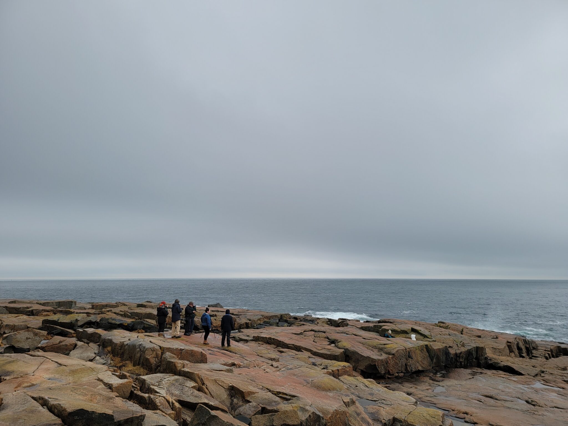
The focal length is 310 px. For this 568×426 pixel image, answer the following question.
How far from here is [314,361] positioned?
17969 mm

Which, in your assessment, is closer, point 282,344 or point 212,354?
point 212,354

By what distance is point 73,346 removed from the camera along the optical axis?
14.8 metres

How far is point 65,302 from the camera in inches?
1391

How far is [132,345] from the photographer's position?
43.9 feet

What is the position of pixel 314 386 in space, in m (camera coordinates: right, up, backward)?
(1.27, -7.33, -12.96)

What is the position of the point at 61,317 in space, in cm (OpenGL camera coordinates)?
(-1594, -747, -2202)

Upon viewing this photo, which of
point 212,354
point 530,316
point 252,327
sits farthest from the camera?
point 530,316

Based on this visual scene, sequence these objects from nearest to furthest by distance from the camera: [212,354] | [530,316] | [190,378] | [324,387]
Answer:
[190,378] < [324,387] < [212,354] < [530,316]

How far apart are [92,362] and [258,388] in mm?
6916

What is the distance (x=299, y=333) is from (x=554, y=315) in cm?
7876

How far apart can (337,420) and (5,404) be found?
29.6 feet

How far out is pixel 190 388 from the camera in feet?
32.8

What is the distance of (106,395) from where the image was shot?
28.0ft

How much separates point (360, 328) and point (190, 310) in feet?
58.1

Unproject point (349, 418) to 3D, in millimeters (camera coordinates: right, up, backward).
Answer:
(2186, -6911, -10320)

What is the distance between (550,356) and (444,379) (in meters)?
18.8

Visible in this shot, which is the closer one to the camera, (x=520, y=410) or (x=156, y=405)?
(x=156, y=405)

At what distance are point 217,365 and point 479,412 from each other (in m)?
13.1

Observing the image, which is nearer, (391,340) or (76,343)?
(76,343)

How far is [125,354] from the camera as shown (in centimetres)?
1340

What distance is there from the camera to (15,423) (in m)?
6.48

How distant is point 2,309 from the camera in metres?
27.1
